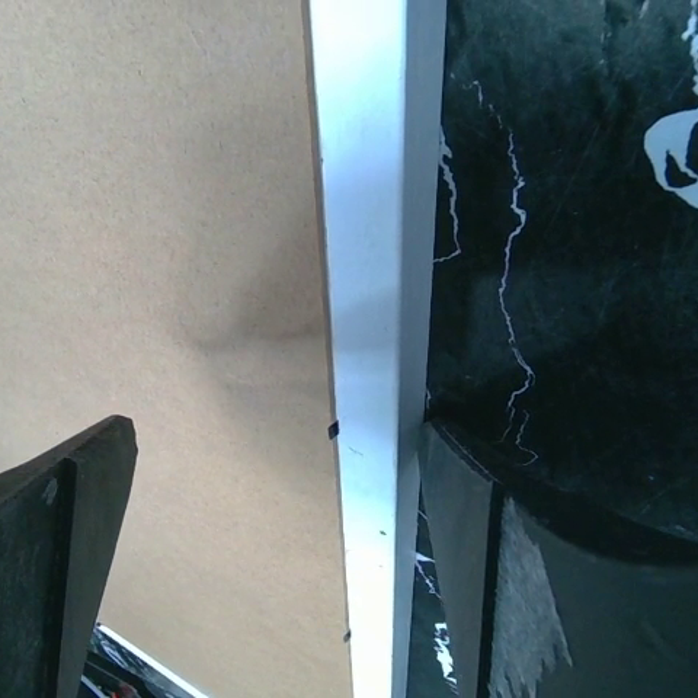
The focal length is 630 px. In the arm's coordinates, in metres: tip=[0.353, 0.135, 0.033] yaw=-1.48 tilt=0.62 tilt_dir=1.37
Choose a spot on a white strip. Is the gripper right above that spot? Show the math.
White strip: pixel (375, 37)
Spot straight below the gripper: (305, 395)
Offset right in the picture ≈ 0.017 m
Offset up in the picture ≈ 0.087 m
Picture right, in the arm's axes = (cos(yaw), sin(yaw)) = (cos(-1.48), sin(-1.48)) = (0.091, -0.996)
Picture up, in the arm's axes = (-sin(yaw), cos(yaw)) = (0.996, 0.091)
Move = offset right × picture right + offset up × picture up = 0.017 × (0.091, -0.996) + 0.087 × (0.996, 0.091) = (0.088, -0.009) m
Target = tip + move = (0.353, 0.135) + (0.088, -0.009) = (0.441, 0.126) m
Length of the move = √(0.088² + (-0.009)²) = 0.088 m
Lined up (within 0.02 m)? 0.088 ≥ 0.02, so no
